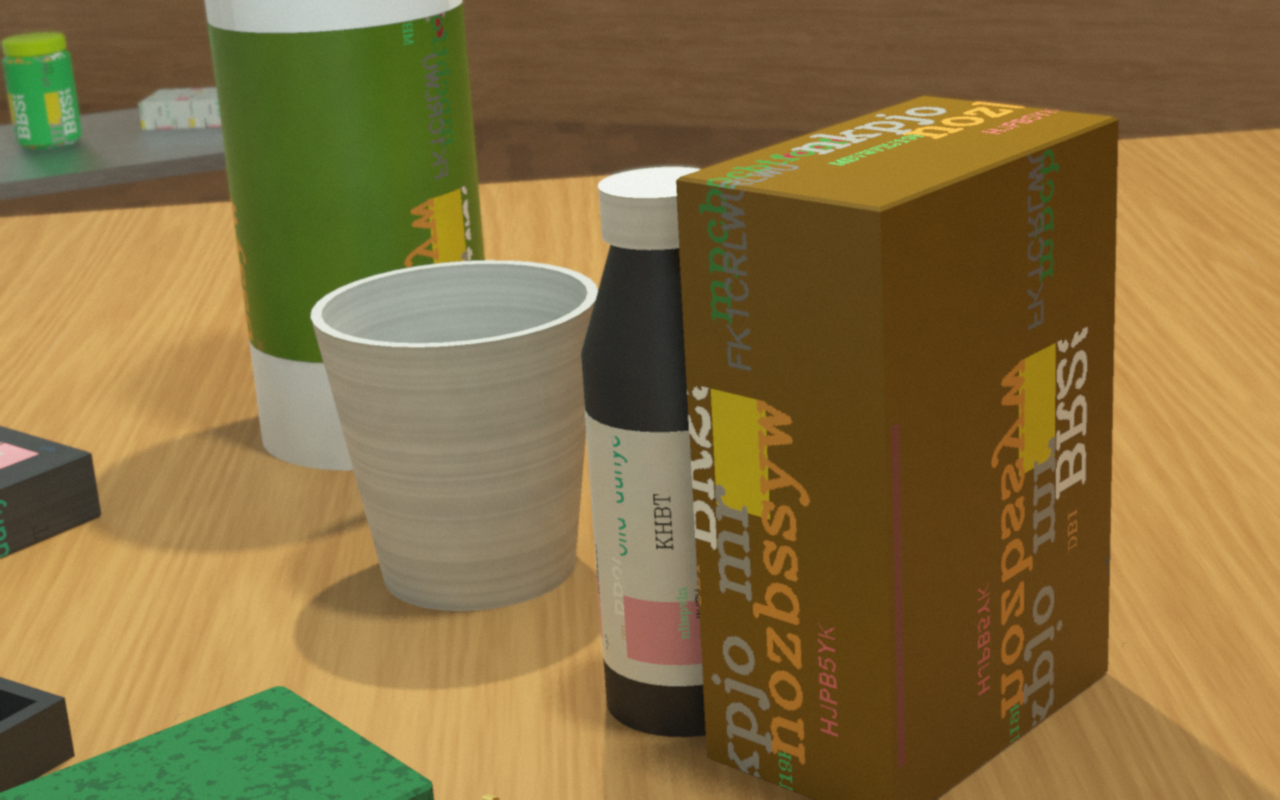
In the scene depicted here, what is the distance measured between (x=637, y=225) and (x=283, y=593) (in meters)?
0.20

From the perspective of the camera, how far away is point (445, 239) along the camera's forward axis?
0.72 meters

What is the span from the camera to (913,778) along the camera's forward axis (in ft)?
1.62

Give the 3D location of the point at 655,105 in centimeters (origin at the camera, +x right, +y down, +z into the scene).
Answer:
(3.1, -58.9, 415.5)

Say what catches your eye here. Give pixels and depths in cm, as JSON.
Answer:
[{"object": "cup", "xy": [464, 424], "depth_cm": 59.0}]

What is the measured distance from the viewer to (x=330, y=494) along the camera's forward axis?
71.4 centimetres

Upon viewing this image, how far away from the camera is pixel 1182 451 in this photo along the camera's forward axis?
704 mm

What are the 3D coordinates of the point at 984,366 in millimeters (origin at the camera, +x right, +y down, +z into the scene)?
(80, -8, 482)

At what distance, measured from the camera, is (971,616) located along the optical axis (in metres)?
0.50

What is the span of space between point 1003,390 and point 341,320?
0.747 feet

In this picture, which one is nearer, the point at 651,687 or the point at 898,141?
the point at 898,141

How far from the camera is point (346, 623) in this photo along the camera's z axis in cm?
61.6

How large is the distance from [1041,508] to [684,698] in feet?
0.34

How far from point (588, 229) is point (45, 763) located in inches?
20.80

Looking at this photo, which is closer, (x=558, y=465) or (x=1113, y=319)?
(x=1113, y=319)

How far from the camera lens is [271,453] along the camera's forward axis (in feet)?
2.47

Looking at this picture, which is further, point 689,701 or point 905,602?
point 689,701

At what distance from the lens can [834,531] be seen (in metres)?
0.47
